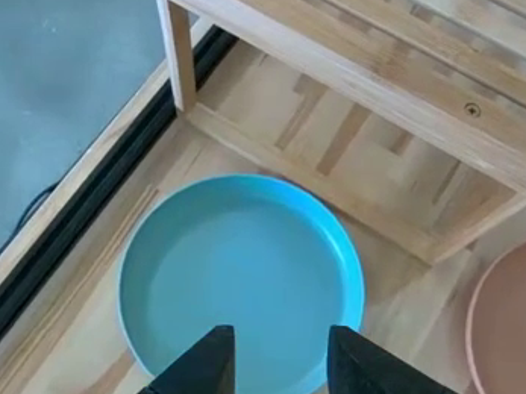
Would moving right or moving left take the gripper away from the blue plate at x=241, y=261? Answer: right
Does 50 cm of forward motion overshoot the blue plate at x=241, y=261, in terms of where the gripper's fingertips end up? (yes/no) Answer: Yes
